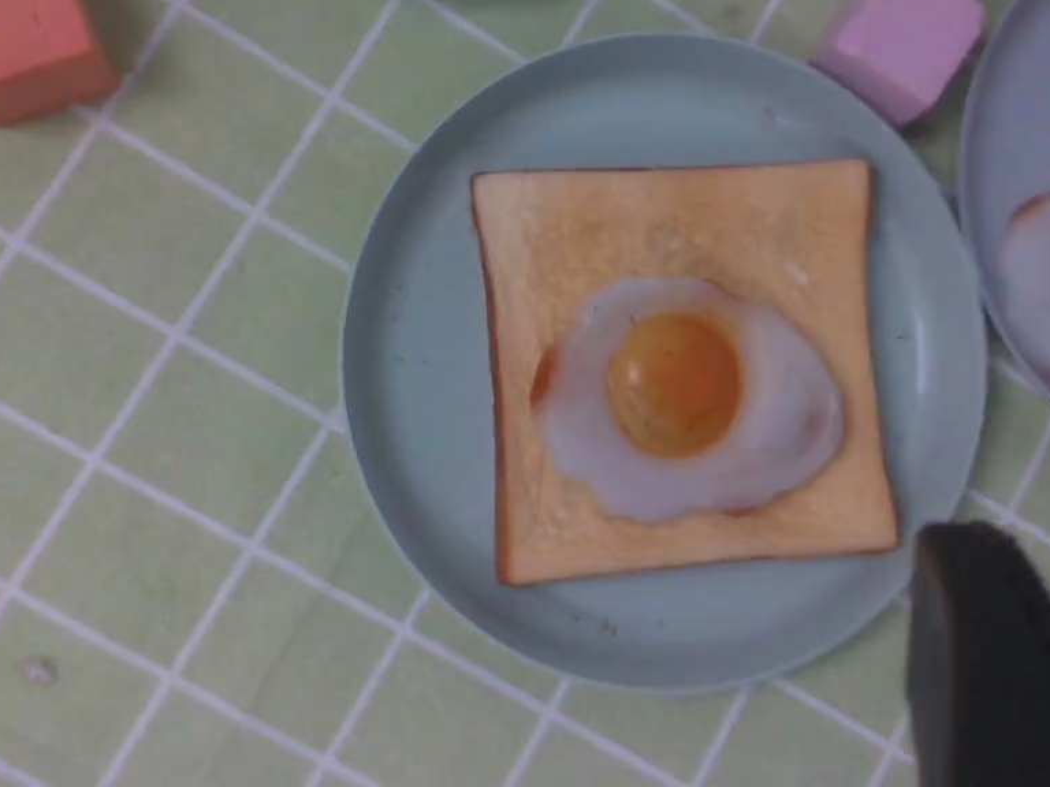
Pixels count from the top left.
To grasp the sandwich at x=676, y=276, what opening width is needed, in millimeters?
About 107 millimeters across.
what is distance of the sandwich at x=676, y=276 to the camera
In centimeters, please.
It's 34.3 centimeters away.
